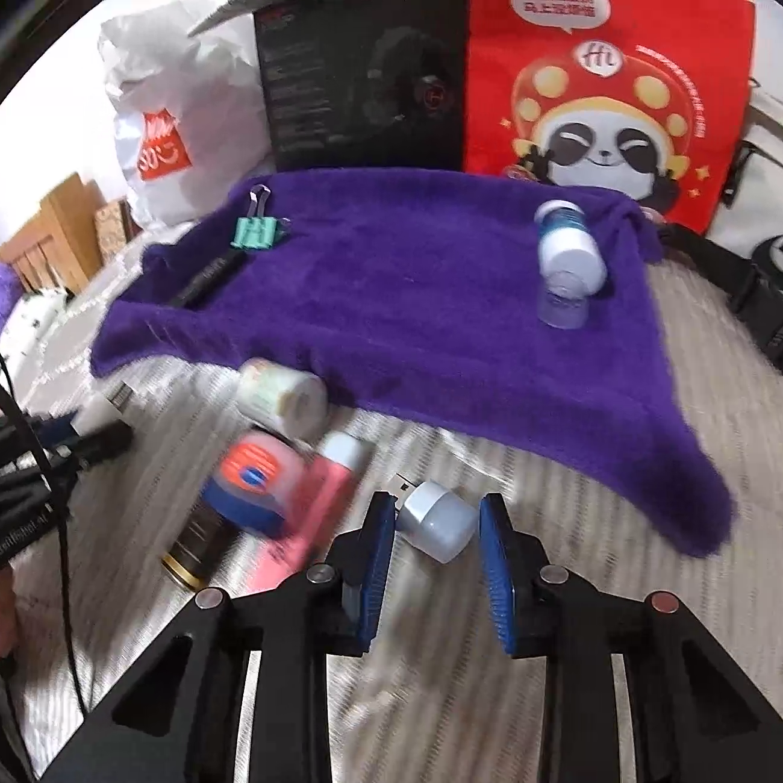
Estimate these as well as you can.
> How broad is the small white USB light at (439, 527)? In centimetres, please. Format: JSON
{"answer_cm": 2.8}
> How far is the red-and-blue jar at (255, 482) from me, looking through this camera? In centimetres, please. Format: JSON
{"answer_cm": 11.5}
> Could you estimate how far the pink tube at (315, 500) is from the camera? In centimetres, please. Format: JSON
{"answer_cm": 12.8}
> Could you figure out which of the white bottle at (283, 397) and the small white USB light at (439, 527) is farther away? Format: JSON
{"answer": "white bottle"}
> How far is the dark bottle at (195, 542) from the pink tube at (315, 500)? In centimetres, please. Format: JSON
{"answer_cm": 5.7}
